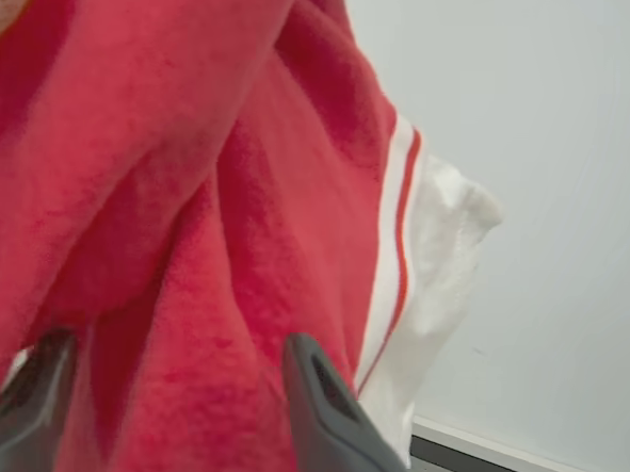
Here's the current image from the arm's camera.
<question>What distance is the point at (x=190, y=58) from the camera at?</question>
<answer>Approximately 82mm.</answer>
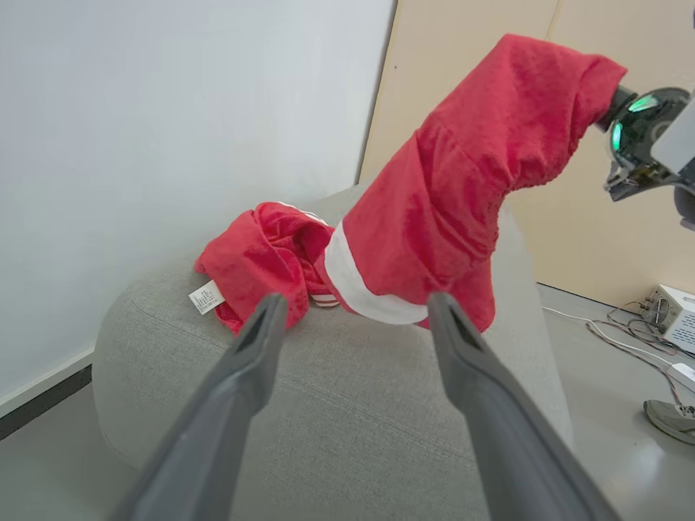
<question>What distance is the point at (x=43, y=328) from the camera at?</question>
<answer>Approximately 540mm.</answer>
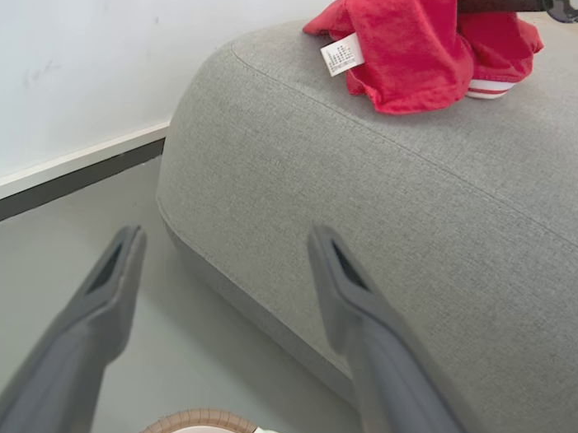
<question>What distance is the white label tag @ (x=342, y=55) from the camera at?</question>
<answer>Approximately 344mm.</answer>
